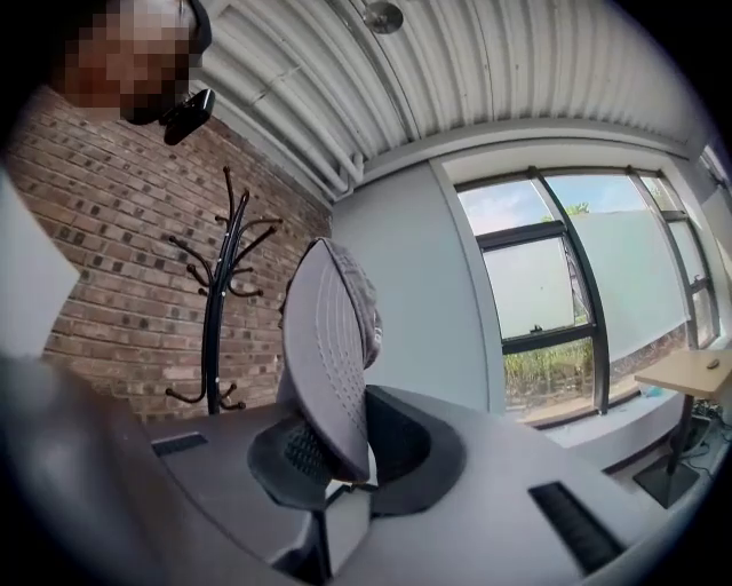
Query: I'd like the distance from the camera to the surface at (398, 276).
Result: 1240 millimetres.
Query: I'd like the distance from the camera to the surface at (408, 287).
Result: 1184 millimetres.
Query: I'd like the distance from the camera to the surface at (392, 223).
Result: 1374 millimetres.
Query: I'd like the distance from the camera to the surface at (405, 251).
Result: 1261 millimetres.
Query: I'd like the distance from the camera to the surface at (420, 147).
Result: 1311 millimetres.
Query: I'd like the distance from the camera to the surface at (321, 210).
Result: 1608 millimetres.
